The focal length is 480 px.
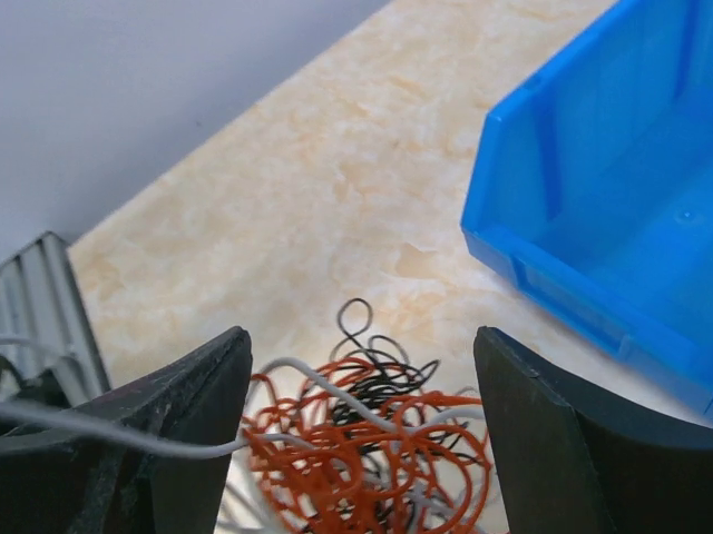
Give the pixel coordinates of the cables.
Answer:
[373, 451]

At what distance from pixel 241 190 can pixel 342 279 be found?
0.571 feet

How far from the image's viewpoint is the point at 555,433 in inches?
3.36

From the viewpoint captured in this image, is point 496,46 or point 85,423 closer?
point 85,423

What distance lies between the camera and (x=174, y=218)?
0.497 meters

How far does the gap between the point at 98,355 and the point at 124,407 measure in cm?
38.8

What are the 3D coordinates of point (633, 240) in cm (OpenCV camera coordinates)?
(17.5, -1.7, 29.4)

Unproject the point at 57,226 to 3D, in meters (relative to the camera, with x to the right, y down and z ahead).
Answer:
(-0.348, -0.047, 0.574)

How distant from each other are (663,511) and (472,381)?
24.4 centimetres

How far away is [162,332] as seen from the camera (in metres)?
0.411

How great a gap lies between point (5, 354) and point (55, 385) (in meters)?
0.104

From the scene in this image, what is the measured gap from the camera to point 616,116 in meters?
0.302

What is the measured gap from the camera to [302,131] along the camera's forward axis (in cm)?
50.0

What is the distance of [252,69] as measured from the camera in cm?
59.3

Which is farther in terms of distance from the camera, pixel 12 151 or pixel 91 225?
pixel 91 225

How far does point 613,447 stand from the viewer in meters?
0.065

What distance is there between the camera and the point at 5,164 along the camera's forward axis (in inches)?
20.13

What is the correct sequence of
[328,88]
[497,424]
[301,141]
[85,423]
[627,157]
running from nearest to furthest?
[85,423] → [497,424] → [627,157] → [301,141] → [328,88]
